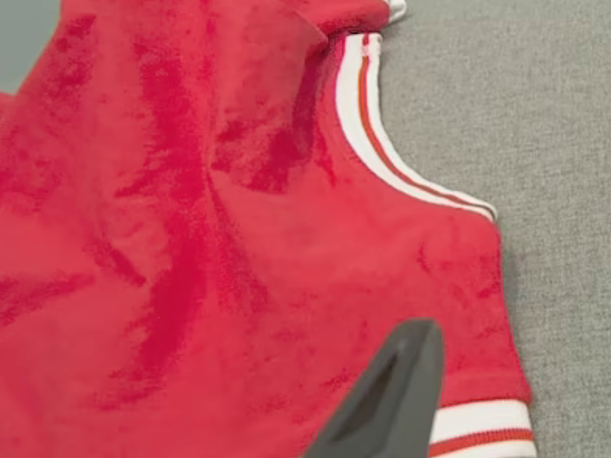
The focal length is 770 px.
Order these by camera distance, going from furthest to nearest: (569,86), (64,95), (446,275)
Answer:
(64,95) → (569,86) → (446,275)

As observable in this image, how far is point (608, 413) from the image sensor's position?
0.628 feet

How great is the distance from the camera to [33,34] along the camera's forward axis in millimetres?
933

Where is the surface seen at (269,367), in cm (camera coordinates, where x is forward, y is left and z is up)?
(23.1, 0.9, -4.0)

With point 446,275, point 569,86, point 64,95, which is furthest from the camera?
point 64,95

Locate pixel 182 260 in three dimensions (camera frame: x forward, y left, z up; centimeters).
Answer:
(28.9, 3.9, -1.1)

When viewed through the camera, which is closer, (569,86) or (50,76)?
(569,86)

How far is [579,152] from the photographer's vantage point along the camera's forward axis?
0.259 meters

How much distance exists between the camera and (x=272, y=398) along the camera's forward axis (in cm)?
22.7

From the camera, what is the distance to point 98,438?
251 millimetres

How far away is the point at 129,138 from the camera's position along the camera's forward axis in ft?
1.078

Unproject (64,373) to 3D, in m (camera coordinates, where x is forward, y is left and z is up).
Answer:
(0.277, 0.073, -0.047)

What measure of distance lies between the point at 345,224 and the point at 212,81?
9.1 centimetres

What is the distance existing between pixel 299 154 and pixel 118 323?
3.27 inches

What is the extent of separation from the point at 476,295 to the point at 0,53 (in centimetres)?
84.9

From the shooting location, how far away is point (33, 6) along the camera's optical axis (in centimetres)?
90.8

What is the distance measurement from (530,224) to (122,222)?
0.498ft

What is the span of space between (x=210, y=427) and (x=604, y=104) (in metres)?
0.173

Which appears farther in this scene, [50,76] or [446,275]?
[50,76]

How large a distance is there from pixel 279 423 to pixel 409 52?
0.193 meters

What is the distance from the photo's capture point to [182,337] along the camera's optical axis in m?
0.271

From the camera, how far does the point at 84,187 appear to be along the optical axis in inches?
13.43
